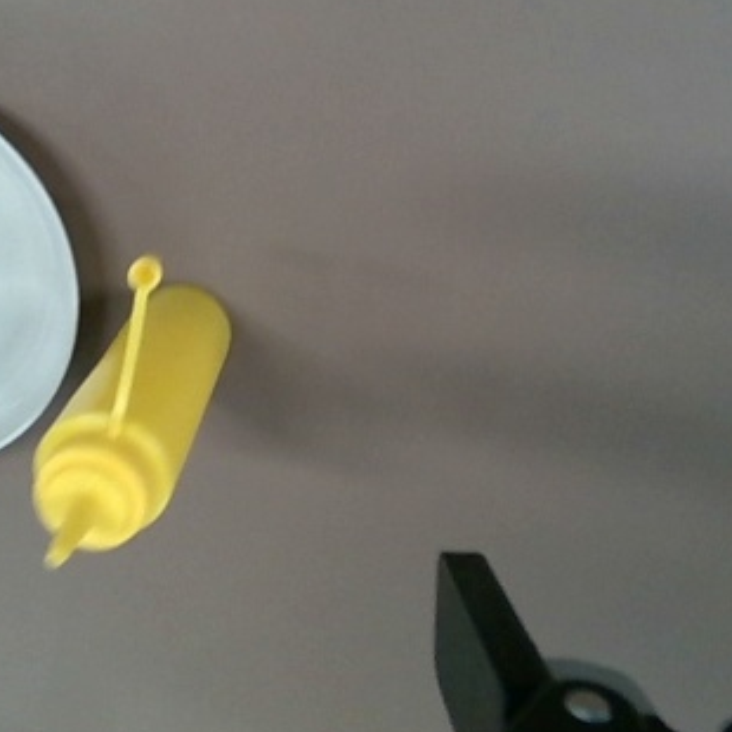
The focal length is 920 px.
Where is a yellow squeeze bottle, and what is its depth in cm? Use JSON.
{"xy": [107, 461], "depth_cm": 29.5}
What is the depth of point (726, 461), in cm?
41.5
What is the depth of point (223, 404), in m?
0.443
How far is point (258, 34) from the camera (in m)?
0.393
